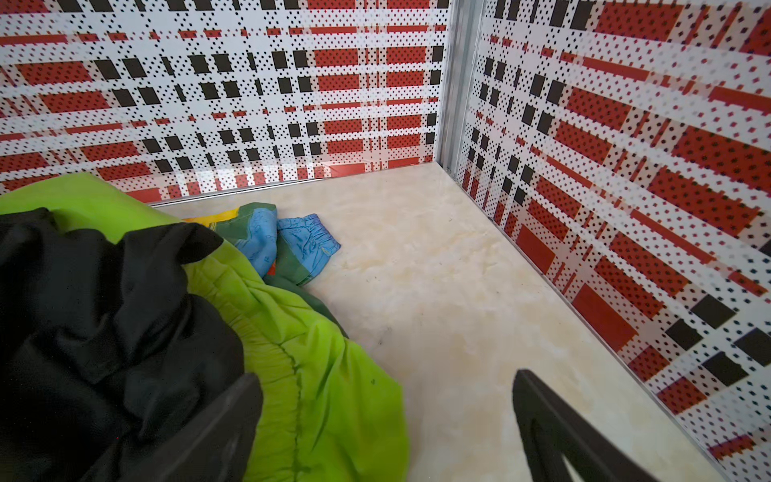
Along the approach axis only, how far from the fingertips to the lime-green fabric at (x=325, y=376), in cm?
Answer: 6.3 cm
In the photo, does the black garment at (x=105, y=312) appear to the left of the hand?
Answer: yes
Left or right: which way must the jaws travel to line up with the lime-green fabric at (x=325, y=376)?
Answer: left
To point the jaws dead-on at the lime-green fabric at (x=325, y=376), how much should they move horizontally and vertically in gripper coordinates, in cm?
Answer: left: 4.2 cm; down: 7.6 cm
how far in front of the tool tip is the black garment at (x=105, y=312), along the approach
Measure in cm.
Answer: 4.0 cm
